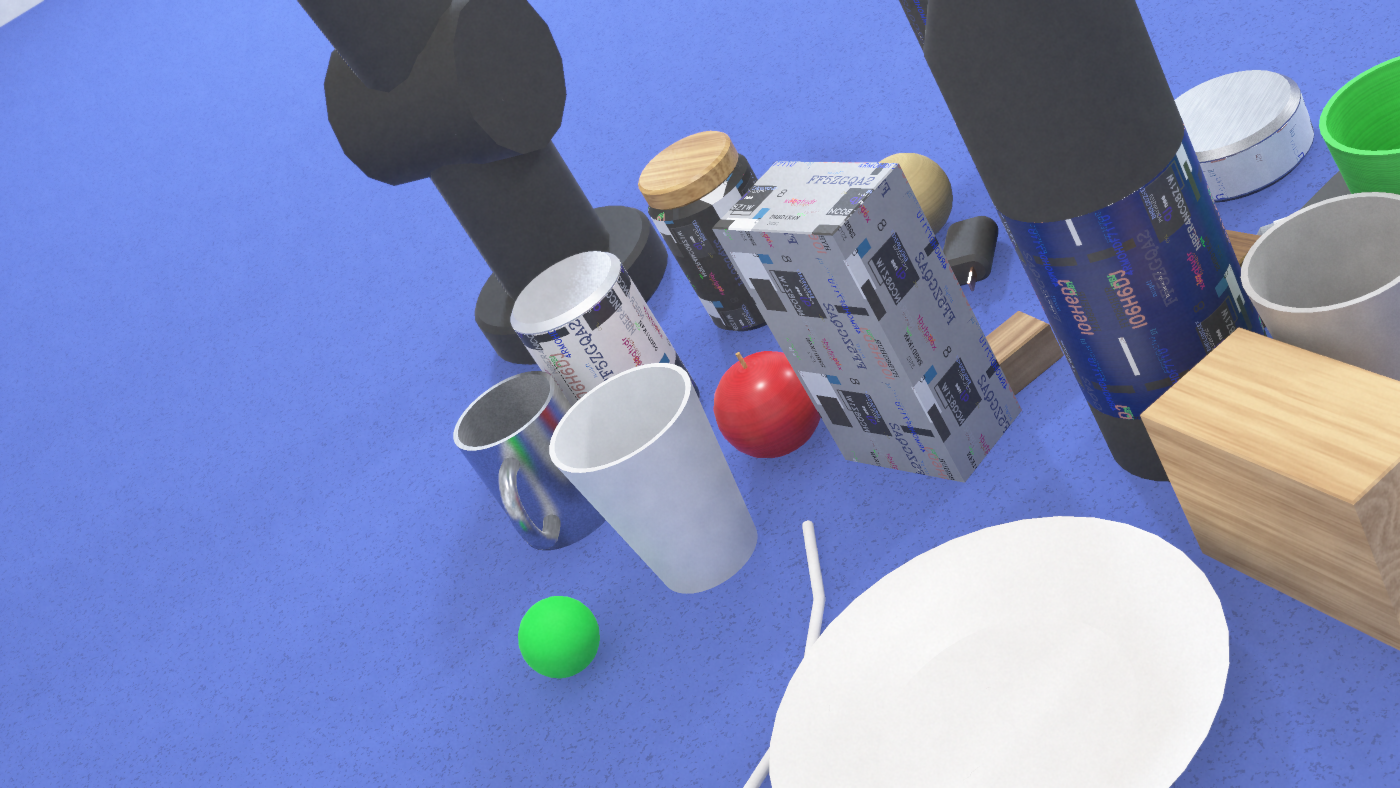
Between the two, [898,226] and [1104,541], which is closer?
[1104,541]

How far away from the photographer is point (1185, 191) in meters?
0.753

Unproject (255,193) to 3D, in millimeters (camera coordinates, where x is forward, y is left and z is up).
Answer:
(1808, 454, 205)

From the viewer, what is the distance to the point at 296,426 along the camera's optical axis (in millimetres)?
1332

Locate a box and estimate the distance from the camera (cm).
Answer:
(870,315), 84.6 cm

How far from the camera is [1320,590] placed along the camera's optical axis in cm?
71.2

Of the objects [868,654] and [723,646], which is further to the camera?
[723,646]

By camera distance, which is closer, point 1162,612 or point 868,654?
point 1162,612

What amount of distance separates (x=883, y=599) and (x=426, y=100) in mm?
476

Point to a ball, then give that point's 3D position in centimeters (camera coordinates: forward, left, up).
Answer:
(558, 637), at (90.6, 7.2, -12.5)

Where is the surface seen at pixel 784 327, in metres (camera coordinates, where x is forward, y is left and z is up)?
(0.906, -0.043, 0.034)

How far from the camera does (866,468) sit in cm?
95.0

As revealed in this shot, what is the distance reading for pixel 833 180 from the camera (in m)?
0.859

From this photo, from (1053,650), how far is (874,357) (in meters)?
0.176

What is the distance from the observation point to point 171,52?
2.466 metres

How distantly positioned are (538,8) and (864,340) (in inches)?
41.97

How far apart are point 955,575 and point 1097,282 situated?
0.155 meters

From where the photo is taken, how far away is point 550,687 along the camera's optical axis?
93.4cm

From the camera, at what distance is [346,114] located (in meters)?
1.152
